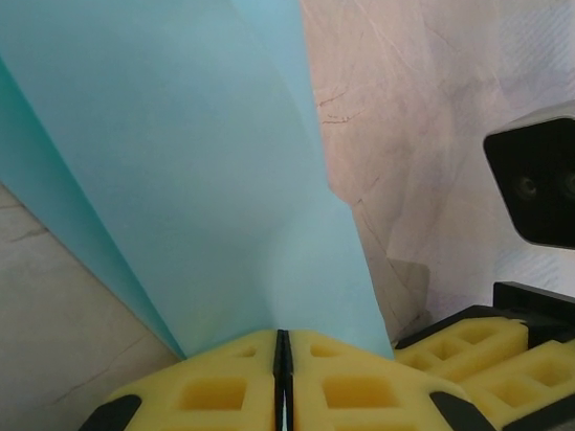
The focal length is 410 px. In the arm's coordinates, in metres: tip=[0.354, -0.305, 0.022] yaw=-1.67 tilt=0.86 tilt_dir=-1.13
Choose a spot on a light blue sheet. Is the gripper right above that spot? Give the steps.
Light blue sheet: pixel (181, 152)
Where the gripper would land: (266, 343)
Offset right in the picture ≈ -0.023 m
Offset up in the picture ≈ 0.044 m
Picture right, in the arm's axes = (cos(yaw), sin(yaw)) = (cos(-1.67), sin(-1.67)) = (-0.099, -0.995)
Picture up, in the arm's axes = (-sin(yaw), cos(yaw)) = (0.995, -0.099)
Move = offset right × picture right + offset up × picture up = -0.023 × (-0.099, -0.995) + 0.044 × (0.995, -0.099) = (0.046, 0.019) m
New position = tip + move = (0.354, -0.305) + (0.046, 0.019) = (0.400, -0.286) m
Length of the move = √(0.046² + 0.019²) = 0.050 m
Lined up (within 0.02 m)? 0.050 ≥ 0.02, so no
